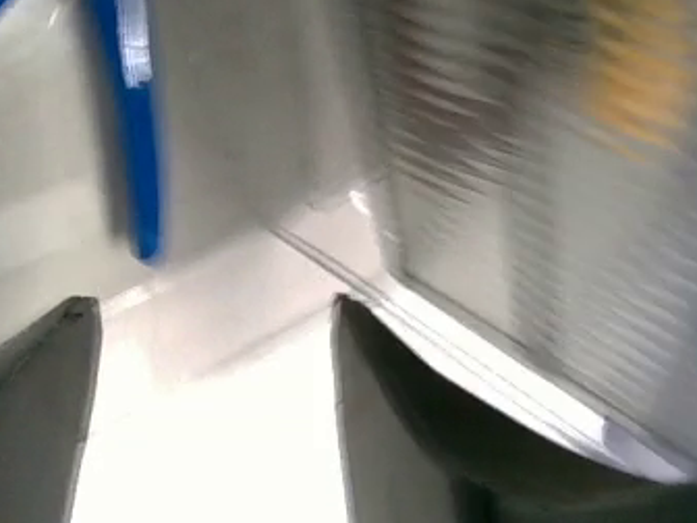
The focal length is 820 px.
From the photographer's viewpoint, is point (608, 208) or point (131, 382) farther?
point (131, 382)

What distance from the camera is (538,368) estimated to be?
20.4 centimetres

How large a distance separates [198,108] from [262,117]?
25 millimetres

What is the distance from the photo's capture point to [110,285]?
252 millimetres

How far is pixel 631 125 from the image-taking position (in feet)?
0.459

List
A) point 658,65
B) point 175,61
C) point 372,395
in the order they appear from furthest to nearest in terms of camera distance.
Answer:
point 175,61, point 658,65, point 372,395

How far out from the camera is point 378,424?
102 millimetres

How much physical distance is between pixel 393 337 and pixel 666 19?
6.2 centimetres

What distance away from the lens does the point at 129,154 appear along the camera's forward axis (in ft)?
0.748

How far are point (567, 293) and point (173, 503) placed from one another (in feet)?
0.631

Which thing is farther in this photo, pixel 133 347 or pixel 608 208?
pixel 133 347

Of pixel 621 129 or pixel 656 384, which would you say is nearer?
pixel 621 129

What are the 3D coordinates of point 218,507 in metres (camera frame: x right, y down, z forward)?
(-0.053, 0.099, 0.328)

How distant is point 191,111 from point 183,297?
6.5cm

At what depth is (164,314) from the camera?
0.270 meters

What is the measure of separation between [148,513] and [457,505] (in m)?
0.261

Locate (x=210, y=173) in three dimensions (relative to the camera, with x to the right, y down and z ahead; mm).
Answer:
(-45, -29, 260)

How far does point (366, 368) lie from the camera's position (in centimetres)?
11.1

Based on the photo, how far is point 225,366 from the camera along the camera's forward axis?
0.979 feet

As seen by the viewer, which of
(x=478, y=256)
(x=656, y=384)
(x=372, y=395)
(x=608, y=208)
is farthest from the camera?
(x=478, y=256)

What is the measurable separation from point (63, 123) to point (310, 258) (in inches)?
4.47

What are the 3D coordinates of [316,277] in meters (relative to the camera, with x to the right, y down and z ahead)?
(-0.013, 0.006, 0.311)

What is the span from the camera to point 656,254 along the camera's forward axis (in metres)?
0.154
